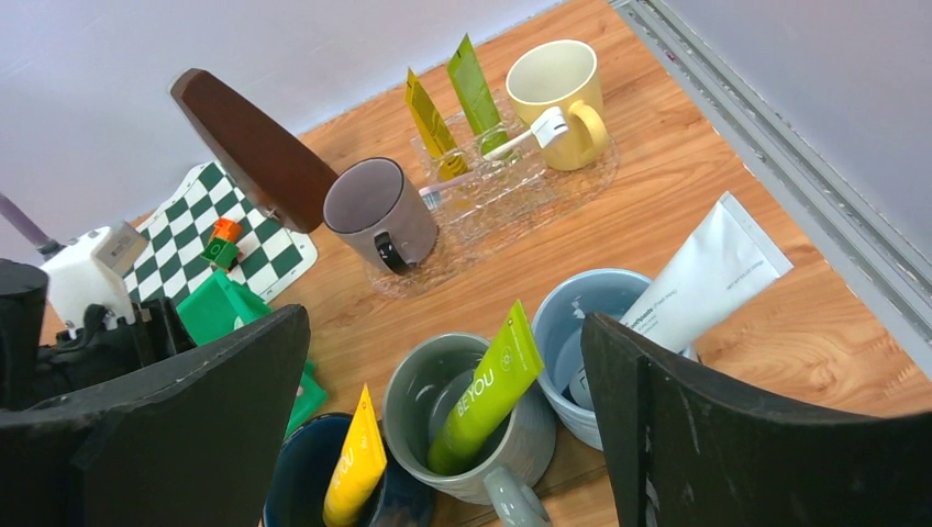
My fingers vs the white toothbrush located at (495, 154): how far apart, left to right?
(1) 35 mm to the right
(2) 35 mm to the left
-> 1
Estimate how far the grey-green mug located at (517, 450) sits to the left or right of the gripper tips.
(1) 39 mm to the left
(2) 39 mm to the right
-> 2
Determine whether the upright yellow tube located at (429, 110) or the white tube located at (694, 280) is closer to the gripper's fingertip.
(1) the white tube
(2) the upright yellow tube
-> 1
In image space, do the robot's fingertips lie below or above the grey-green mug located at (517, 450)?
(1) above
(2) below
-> 1
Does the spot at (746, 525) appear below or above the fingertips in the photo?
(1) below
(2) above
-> 1
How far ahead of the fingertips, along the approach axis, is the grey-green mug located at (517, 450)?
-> 9 mm.
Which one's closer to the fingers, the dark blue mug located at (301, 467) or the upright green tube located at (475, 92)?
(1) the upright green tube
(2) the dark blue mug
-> 2
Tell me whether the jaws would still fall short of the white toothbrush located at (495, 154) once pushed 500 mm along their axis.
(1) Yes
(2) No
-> 2
